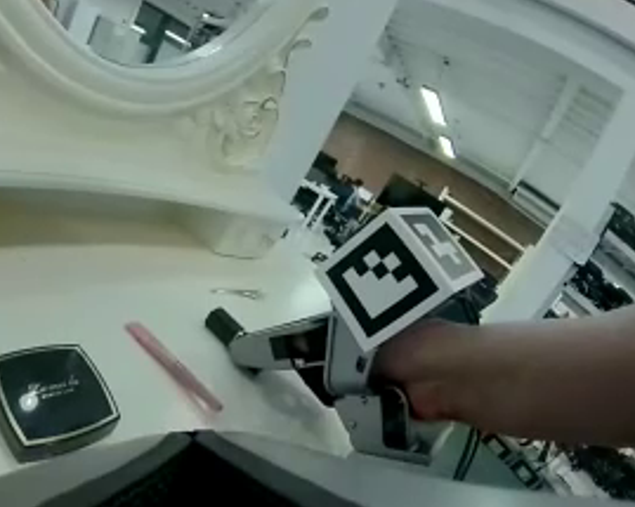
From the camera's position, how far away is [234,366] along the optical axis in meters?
0.32

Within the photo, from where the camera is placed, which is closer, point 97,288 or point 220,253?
point 97,288

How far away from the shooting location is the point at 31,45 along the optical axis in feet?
0.73

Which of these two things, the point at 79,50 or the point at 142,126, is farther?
the point at 142,126

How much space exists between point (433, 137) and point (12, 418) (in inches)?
205.81

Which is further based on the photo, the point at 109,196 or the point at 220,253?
the point at 220,253

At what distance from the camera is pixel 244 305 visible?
42.8 centimetres

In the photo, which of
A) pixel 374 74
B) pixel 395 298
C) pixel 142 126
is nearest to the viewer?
pixel 395 298

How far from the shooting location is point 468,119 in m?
4.29

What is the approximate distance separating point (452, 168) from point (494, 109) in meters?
1.25

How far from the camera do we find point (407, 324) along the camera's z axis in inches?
8.69

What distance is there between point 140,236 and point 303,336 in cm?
27.6

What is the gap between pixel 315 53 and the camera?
0.61 meters

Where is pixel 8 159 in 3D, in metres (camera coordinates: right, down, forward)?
(-0.233, -0.080, 0.204)

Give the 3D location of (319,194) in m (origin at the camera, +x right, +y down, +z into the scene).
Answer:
(0.044, -0.764, 4.774)

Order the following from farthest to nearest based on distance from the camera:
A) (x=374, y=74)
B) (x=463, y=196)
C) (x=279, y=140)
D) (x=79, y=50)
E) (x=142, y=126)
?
(x=463, y=196) > (x=374, y=74) > (x=279, y=140) > (x=142, y=126) > (x=79, y=50)

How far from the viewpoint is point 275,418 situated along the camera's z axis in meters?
0.29

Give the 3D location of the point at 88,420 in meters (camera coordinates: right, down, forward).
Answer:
(-0.119, 0.095, 0.156)

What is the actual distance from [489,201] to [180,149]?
16.620 ft

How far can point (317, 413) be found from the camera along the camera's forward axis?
33.0 centimetres

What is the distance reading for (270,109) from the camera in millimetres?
582

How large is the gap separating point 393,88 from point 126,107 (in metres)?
4.54

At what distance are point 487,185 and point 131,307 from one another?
5.26 metres
